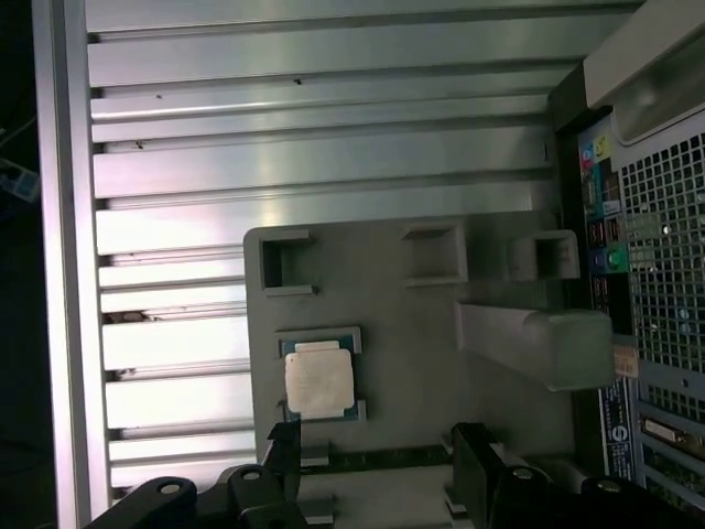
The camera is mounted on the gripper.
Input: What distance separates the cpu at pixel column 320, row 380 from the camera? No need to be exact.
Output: ~11 inches
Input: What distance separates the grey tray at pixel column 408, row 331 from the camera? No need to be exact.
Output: ~12 inches
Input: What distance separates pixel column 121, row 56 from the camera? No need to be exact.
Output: ~12 inches
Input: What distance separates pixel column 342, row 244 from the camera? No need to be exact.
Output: ~12 inches
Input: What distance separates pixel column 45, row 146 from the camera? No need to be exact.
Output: ~12 inches
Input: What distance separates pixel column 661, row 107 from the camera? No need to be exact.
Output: ~9 inches
